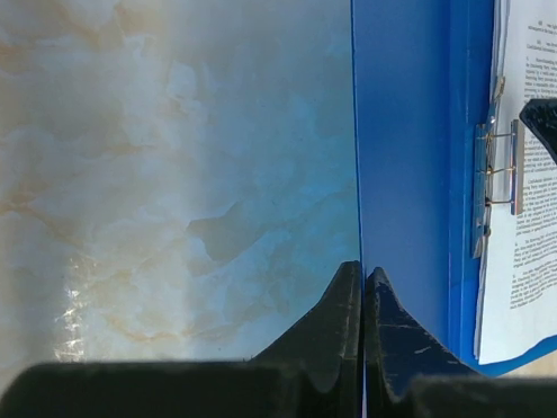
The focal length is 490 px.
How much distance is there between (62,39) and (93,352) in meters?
0.141

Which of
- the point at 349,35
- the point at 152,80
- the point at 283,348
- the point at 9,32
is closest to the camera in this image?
the point at 283,348

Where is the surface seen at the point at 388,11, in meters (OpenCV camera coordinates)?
(0.062, -0.111, 0.269)

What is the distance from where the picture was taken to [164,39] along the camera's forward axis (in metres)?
0.237

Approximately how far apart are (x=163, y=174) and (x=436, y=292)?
200mm

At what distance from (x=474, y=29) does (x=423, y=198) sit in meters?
0.119

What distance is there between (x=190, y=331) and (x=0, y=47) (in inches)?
6.03

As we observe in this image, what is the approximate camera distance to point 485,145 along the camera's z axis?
1.070ft

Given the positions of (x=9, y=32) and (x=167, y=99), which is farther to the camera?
(x=167, y=99)

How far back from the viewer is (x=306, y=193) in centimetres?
28.2

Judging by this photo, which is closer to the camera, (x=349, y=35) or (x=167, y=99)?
(x=167, y=99)

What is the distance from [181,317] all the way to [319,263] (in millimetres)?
83

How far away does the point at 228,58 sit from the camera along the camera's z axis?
0.251 metres

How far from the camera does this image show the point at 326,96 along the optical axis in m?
0.277

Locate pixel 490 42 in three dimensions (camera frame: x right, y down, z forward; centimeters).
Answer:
(14.6, -11.6, 31.8)

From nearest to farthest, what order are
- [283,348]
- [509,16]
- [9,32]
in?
[283,348]
[9,32]
[509,16]

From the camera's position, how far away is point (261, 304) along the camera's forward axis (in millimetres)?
282

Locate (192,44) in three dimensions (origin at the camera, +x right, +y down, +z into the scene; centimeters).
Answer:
(-3.9, -7.8, 24.3)

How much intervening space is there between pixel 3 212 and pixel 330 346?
7.34 inches

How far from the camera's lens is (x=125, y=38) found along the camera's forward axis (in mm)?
231

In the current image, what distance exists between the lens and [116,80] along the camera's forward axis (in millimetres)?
232

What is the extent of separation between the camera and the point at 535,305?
388 mm

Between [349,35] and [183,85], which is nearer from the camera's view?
[183,85]
